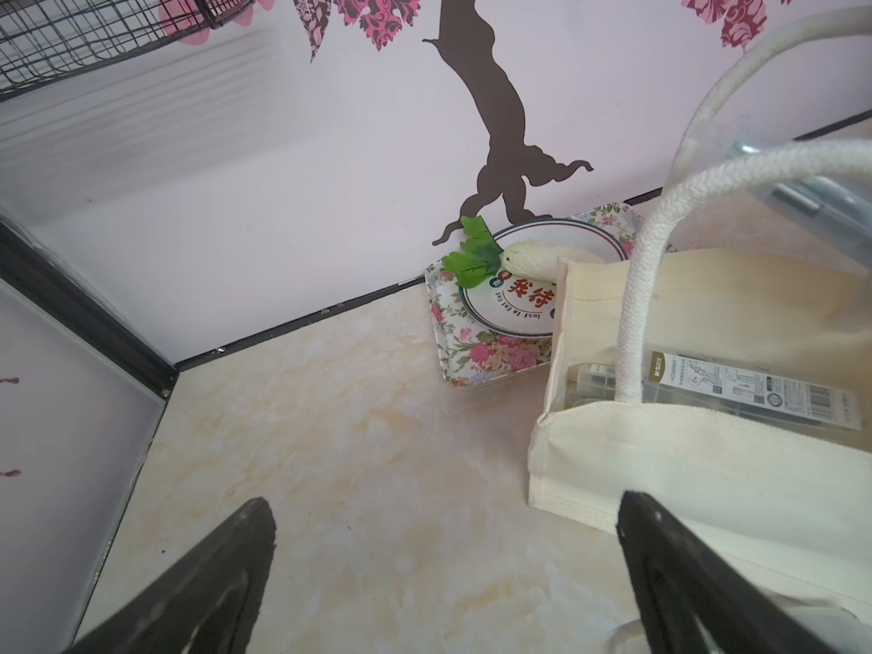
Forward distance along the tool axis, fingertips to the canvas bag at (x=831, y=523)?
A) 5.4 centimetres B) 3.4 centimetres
A
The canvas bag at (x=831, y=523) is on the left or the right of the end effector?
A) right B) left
A
